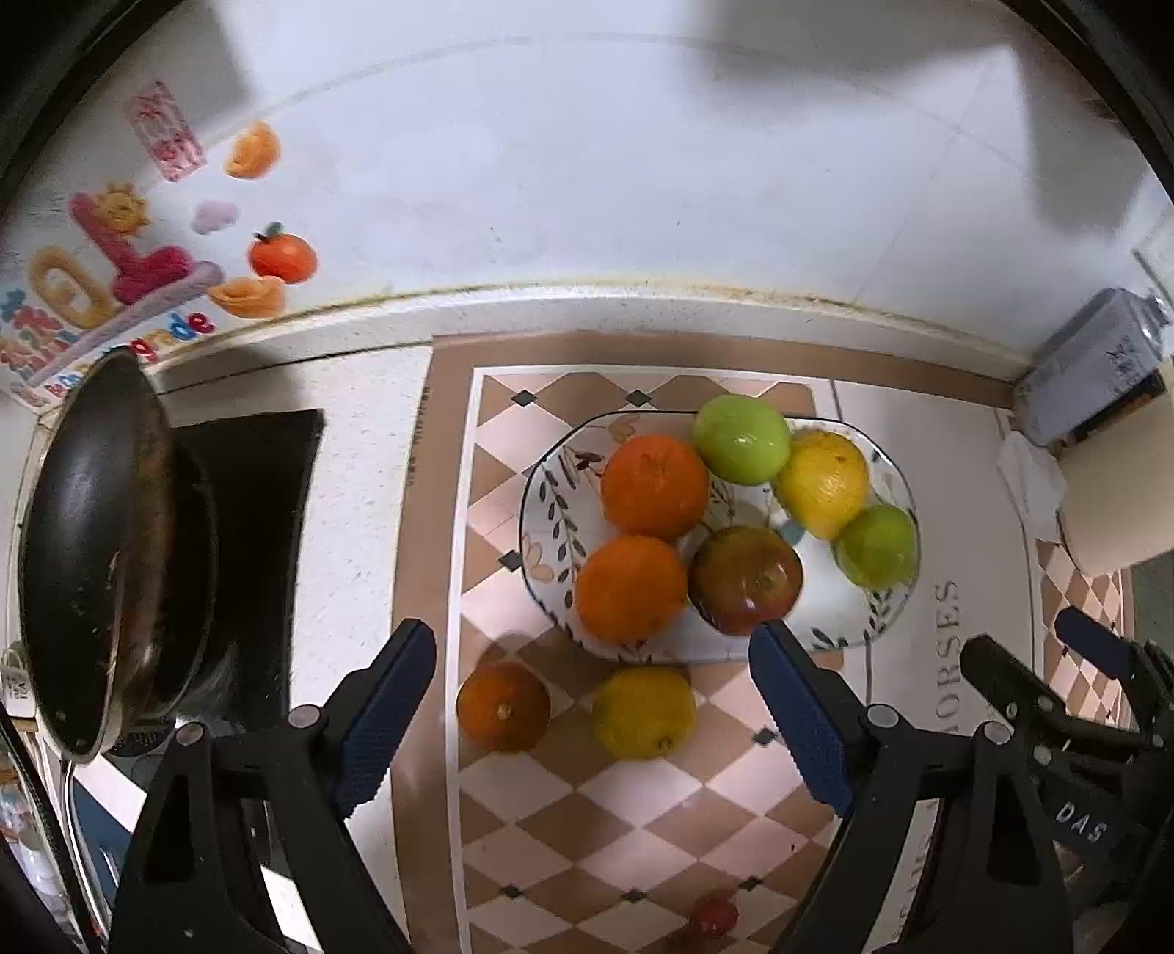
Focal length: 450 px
Q1. What is the true 3D distance from the yellow citrus at (822, 481) to the leaf-patterned plate at (551, 507)?
A1. 0.168 metres.

Q2. Can you estimate how wide the red apple actually is?
A2. 0.061 metres.

Q3. Hey, which is nearer the camera, the yellow lemon or the leaf-patterned plate?
A3. The yellow lemon.

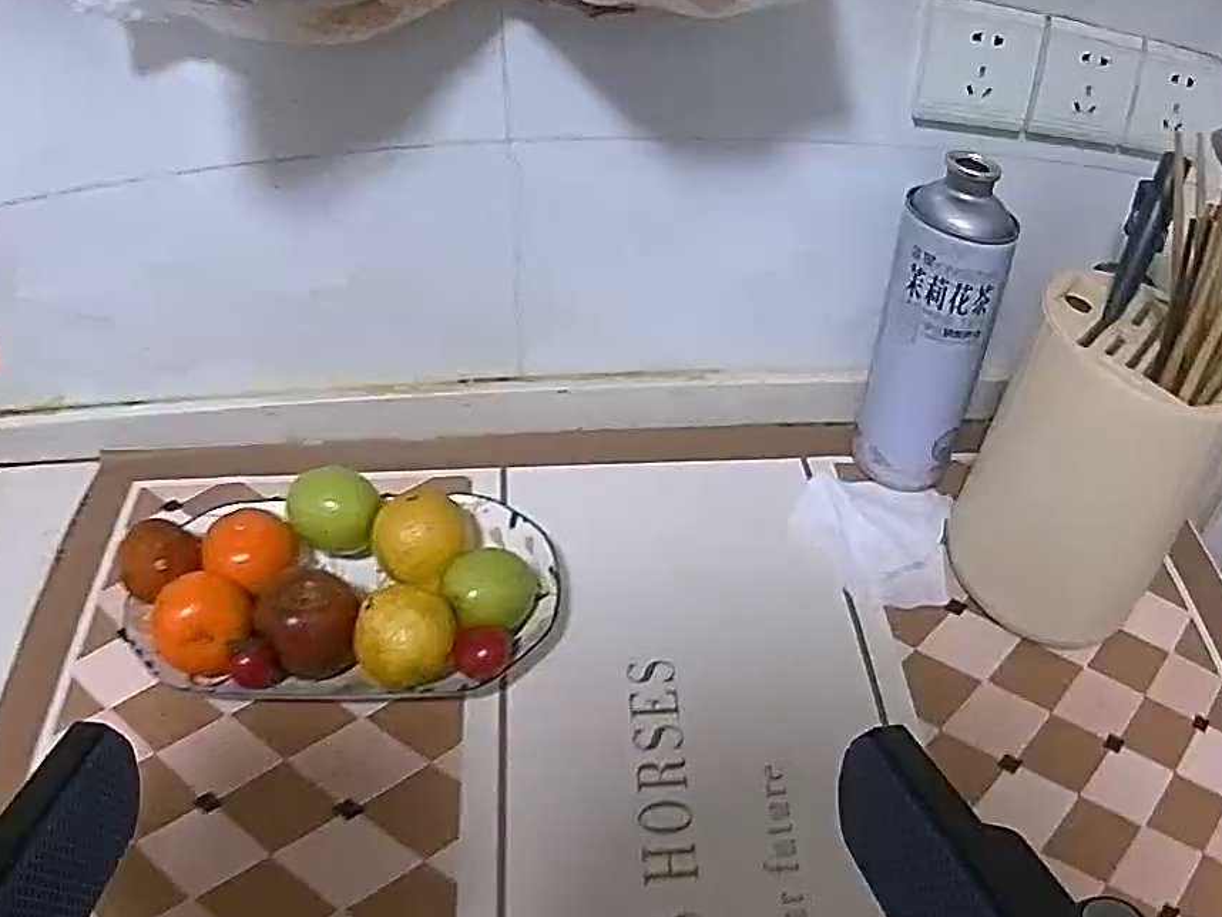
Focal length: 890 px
Q4. What is the true 3D distance from the cream utensil holder at (1098, 500) to the oval plate at (550, 564)?
A4. 0.339 metres.

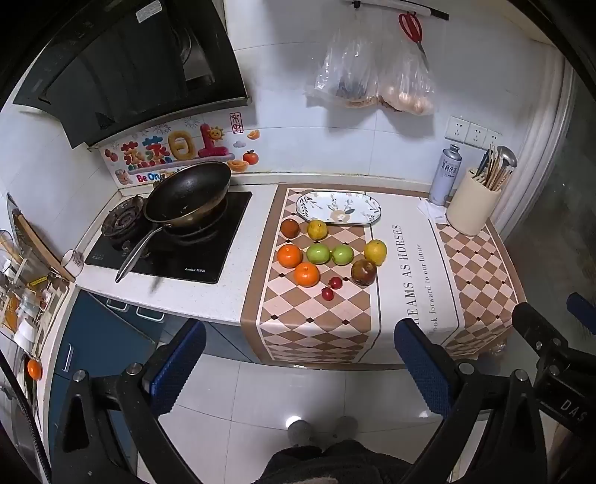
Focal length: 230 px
Q5. What is the true 3D distance from the oval plate at (337, 209) to the checkered mat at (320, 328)?
A5. 0.408 metres.

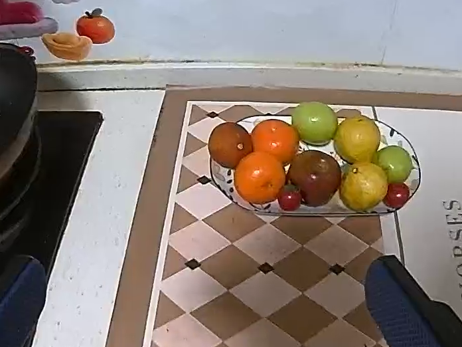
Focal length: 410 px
Q6. What is the true 3D distance from the oval plate at (415, 163) to the dark red fruit at (314, 177)?
A6. 0.161 metres.

